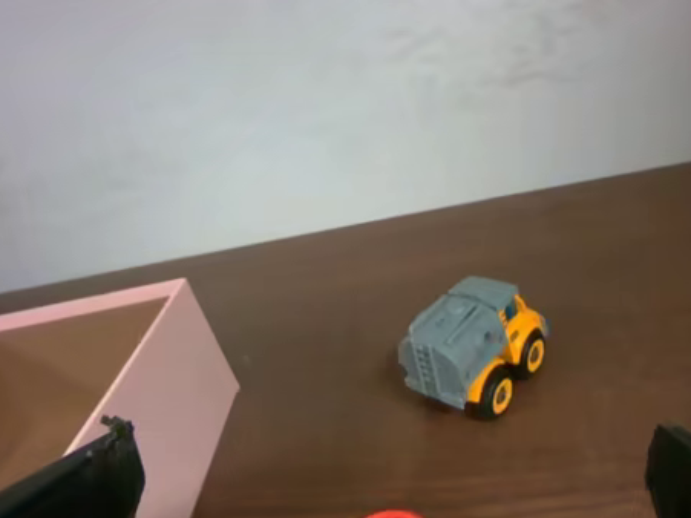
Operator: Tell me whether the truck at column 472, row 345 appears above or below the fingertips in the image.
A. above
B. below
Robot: A
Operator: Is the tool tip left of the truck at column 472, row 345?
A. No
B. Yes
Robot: B
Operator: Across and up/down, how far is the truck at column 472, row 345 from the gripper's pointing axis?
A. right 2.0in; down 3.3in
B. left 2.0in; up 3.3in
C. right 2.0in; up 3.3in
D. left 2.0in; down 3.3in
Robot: A
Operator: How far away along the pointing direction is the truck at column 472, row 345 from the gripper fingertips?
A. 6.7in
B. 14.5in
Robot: A
